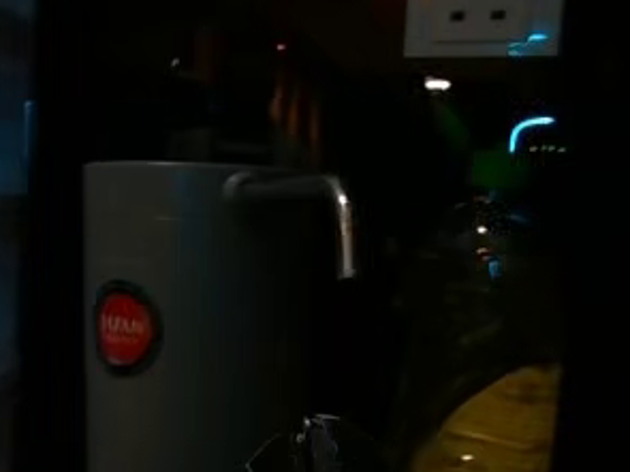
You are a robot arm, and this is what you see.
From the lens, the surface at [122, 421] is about 43.5 cm away.
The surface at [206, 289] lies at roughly 42.3 cm from the camera.
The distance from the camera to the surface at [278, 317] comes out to 44.0 cm.
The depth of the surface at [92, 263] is 45.0 cm.
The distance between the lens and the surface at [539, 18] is 48.7 cm.
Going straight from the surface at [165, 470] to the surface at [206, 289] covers 9.5 cm.
